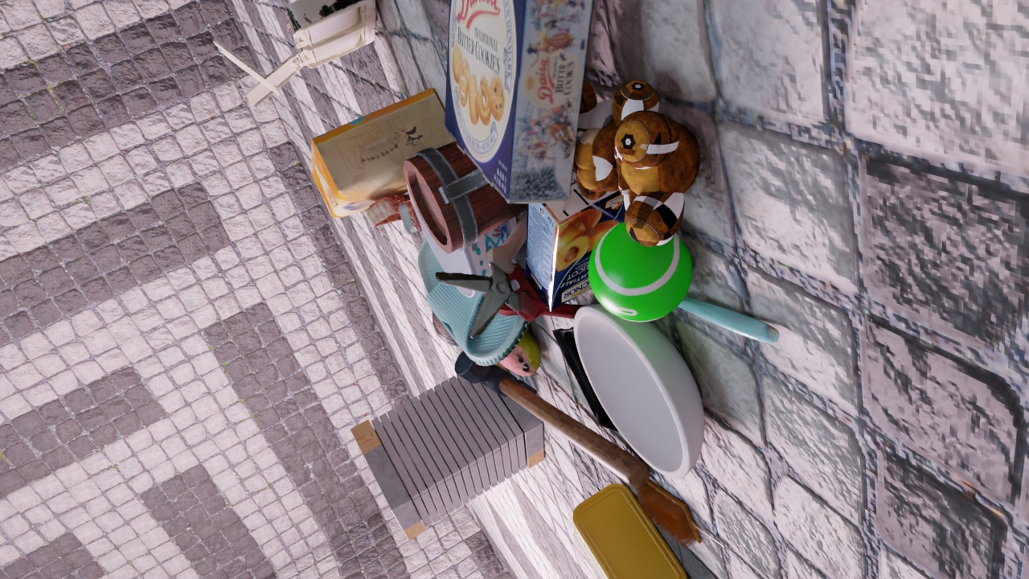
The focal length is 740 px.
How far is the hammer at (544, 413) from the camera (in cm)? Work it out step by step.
Opposite edges: (457, 358), (649, 478)
True span parallel to the image plane ≈ 26.6 cm
Span in pixels = sqrt((649 - 457)^2 + (478 - 358)^2) = 226 px
Distance = focal length * true span / span in pixels = 740 * 26.6 / 226 = 87.1 cm
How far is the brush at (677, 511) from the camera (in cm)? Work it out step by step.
Opposite edges: (636, 489), (721, 545)
True span parallel to the image plane ≈ 9.9 cm
Span in pixels = sqrt((721 - 636)^2 + (545 - 489)^2) = 102 px
Distance = focal length * true span / span in pixels = 740 * 9.9 / 102 = 71.8 cm
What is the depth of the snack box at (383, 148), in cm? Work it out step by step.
Opposite edges: (311, 177), (444, 116)
True span parallel to the image plane ≈ 17.2 cm
Span in pixels = sqrt((444 - 311)^2 + (177 - 116)^2) = 146 px
Distance = focal length * true span / span in pixels = 740 * 17.2 / 146 = 87.2 cm
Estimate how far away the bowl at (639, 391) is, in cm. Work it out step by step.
Opposite edges: (586, 306), (685, 474)
True span parallel to the image plane ≈ 15.3 cm
Span in pixels = sqrt((685 - 586)^2 + (474 - 306)^2) = 195 px
Distance = focal length * true span / span in pixels = 740 * 15.3 / 195 = 58.1 cm
